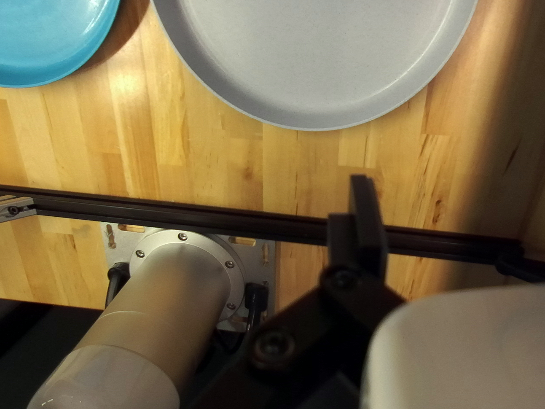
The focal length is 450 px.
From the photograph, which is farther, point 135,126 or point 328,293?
point 135,126

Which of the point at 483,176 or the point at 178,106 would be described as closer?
the point at 483,176

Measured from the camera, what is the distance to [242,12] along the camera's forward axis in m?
0.363

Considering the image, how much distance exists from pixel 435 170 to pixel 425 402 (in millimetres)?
362

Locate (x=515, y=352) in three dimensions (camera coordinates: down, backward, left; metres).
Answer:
(0.022, -0.064, -0.037)

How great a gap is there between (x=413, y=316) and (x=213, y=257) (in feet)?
1.310

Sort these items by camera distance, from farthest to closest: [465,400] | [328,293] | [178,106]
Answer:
[178,106] > [328,293] > [465,400]

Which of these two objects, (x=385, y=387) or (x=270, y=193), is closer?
(x=385, y=387)

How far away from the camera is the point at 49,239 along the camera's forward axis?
522 mm

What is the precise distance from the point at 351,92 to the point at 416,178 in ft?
0.333

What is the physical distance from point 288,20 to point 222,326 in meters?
0.331

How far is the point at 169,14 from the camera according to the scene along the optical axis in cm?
36.3

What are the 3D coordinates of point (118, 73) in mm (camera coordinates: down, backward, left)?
(-117, -415, 137)

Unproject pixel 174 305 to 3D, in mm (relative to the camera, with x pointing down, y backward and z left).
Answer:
(86, -391, 82)

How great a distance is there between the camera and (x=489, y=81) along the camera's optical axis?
0.350 m

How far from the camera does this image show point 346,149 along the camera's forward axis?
40.3 cm

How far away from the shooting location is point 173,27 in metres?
0.364

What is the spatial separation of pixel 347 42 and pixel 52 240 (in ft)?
1.263

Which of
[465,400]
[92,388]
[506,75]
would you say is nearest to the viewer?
[465,400]

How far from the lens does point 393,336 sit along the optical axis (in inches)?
2.83

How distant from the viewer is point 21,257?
543mm

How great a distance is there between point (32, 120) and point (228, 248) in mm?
225

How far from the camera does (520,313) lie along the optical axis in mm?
70
